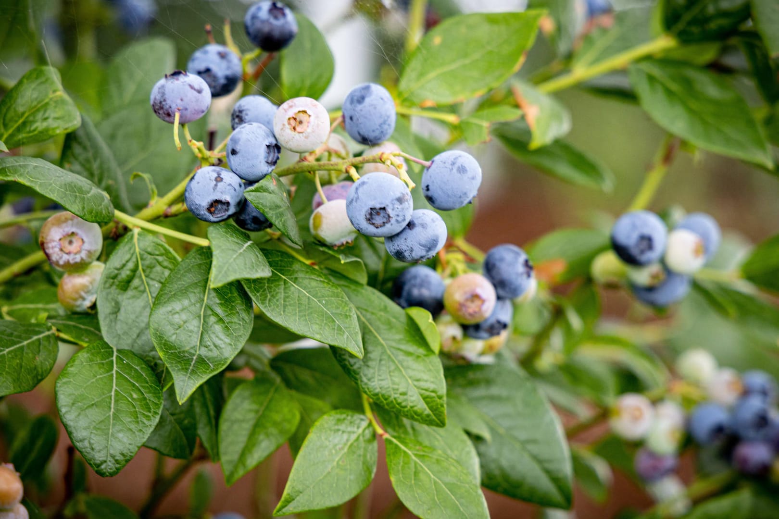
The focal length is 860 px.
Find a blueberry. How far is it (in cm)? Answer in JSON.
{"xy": [379, 205], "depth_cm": 19.4}
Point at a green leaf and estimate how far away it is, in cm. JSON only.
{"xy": [198, 322], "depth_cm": 19.5}
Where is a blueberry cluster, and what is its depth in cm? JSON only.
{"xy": [471, 300], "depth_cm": 23.3}
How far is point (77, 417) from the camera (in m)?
0.195
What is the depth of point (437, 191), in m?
0.207
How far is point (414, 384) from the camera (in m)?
0.213
